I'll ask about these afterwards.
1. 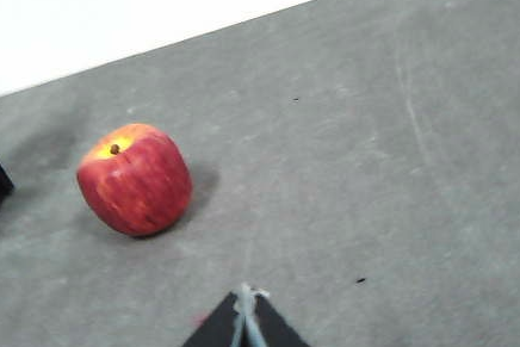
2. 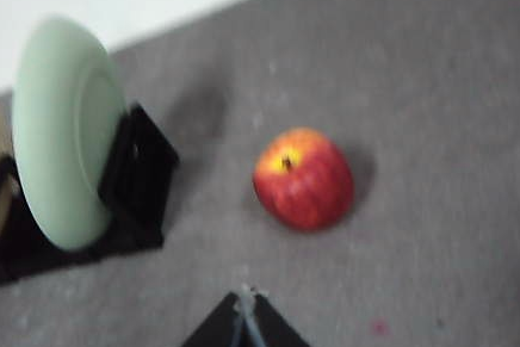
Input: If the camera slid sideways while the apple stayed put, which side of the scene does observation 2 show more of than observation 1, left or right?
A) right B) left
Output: B) left
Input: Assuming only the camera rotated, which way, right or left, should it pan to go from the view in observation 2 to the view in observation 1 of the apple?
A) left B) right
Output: B) right
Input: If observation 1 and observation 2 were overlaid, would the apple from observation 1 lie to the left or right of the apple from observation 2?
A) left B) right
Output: A) left
